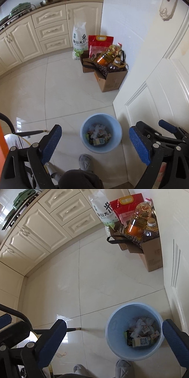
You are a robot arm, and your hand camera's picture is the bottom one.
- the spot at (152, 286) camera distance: 28.9 in
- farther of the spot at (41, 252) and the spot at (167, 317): the spot at (41, 252)
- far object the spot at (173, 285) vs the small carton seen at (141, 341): the small carton seen at (141, 341)
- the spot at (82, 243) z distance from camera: 54.4 in
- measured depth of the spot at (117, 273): 36.6 in
